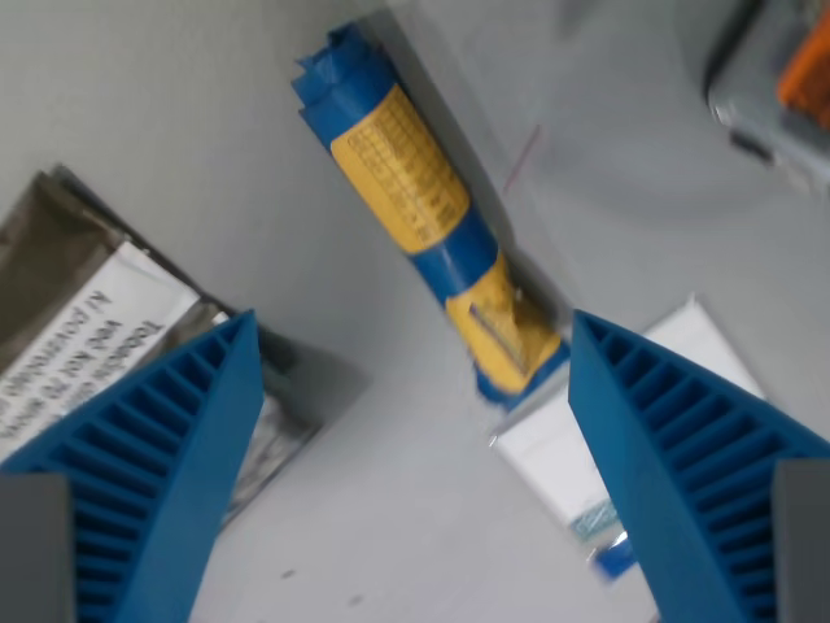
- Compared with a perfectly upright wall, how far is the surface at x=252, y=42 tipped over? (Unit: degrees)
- 90°
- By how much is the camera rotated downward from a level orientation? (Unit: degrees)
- 67°
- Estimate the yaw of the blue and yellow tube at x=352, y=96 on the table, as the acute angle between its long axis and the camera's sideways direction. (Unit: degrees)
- 57°
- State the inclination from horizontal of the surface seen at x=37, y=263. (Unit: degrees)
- 5°
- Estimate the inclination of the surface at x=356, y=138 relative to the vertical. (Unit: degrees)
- 63°
